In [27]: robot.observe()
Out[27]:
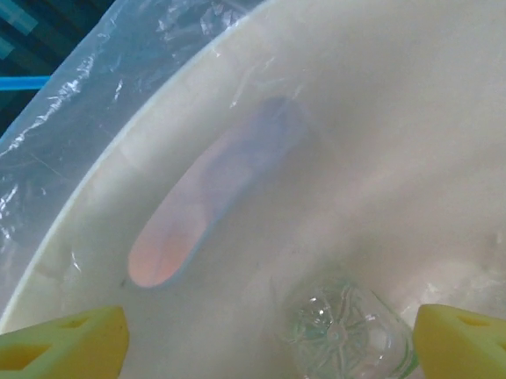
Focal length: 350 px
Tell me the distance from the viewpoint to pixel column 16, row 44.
about 0.434 m
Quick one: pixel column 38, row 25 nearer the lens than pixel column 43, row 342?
no
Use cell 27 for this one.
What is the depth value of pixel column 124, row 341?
about 0.090 m
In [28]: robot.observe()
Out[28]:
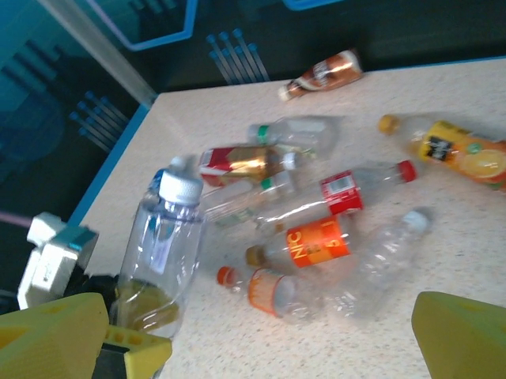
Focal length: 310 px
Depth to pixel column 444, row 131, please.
about 0.406 m
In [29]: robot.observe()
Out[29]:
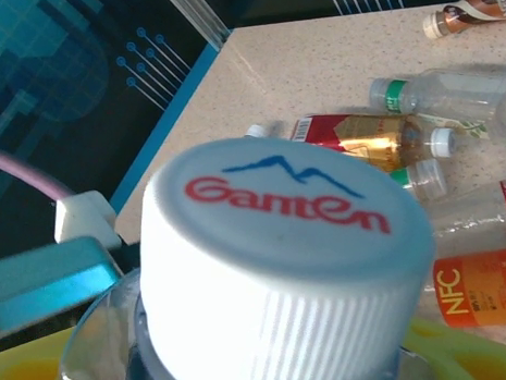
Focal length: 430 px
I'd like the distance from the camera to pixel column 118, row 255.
about 0.132 m
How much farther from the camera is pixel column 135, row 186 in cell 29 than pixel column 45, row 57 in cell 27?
0.349 m
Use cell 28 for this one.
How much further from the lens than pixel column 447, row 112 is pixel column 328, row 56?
about 0.138 m
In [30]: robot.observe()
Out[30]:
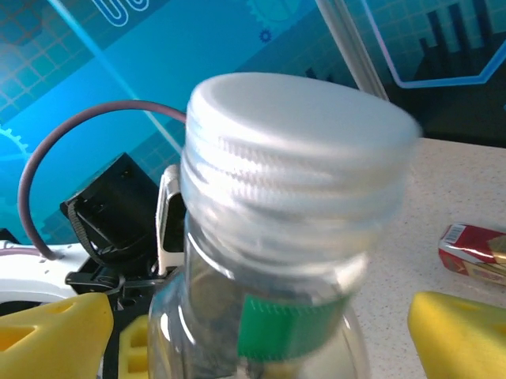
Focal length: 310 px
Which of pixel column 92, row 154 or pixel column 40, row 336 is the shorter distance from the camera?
pixel column 40, row 336
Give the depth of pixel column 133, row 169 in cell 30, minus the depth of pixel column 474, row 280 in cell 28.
-0.132 m
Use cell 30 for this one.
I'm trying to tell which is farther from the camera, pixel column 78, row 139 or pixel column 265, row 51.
pixel column 265, row 51
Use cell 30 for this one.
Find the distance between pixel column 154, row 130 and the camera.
about 0.667 m
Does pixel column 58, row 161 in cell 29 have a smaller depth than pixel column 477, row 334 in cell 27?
no
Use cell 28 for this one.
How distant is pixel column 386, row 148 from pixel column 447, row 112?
about 0.108 m
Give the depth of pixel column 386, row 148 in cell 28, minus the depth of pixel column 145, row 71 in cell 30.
-0.147 m
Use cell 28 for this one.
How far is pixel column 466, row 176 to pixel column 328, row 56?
about 0.356 m
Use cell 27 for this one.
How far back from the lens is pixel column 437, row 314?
about 0.080 m
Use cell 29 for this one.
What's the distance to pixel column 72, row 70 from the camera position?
about 0.758 m
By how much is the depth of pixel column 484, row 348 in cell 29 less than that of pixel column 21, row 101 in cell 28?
0.634 m
